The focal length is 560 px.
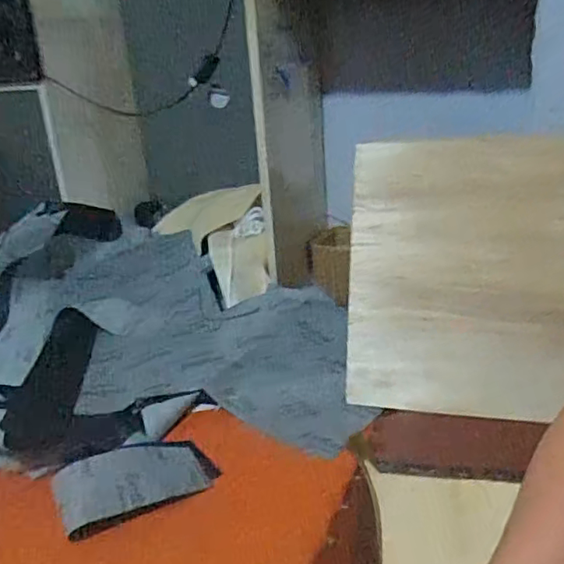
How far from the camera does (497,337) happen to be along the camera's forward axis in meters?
0.84

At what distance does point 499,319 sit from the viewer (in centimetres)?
84.0

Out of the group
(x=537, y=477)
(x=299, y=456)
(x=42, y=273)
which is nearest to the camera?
(x=537, y=477)

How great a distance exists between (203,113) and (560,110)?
2.333 feet

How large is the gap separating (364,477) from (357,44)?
2.755 ft

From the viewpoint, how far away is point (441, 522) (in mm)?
674

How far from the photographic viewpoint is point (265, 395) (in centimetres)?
91.9

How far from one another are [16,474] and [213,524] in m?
0.30

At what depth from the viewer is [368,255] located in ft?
2.93

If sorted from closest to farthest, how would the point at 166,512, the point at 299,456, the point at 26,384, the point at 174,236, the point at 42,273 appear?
the point at 166,512
the point at 299,456
the point at 26,384
the point at 42,273
the point at 174,236

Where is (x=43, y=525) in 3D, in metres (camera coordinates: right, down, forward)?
(-0.292, 0.298, 0.713)

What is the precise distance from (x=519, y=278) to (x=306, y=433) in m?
0.40

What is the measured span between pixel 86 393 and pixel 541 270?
2.415 ft

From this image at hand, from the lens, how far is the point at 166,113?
3.587 feet

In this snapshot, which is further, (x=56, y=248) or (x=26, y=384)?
(x=56, y=248)

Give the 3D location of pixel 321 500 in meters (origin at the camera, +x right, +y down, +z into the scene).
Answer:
(0.050, 0.276, 0.721)

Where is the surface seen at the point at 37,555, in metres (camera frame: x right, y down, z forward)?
(-0.282, 0.316, 0.675)

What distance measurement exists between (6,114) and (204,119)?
43.6 centimetres

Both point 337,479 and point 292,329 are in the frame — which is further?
point 292,329

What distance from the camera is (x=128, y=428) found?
0.88 meters

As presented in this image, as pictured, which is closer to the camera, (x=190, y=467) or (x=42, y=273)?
(x=190, y=467)

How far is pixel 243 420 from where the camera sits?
879mm

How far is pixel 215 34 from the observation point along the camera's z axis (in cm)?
85.4
